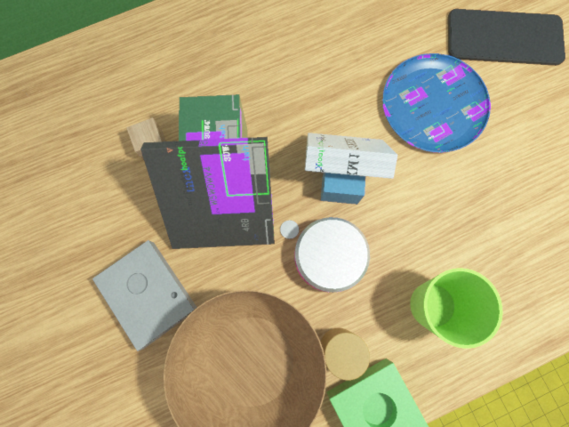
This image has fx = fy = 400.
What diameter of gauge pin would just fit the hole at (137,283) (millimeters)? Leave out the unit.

24

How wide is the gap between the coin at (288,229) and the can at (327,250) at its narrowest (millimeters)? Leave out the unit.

5

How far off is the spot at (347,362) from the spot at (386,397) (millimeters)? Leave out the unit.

80

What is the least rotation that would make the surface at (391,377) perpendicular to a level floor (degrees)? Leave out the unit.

90

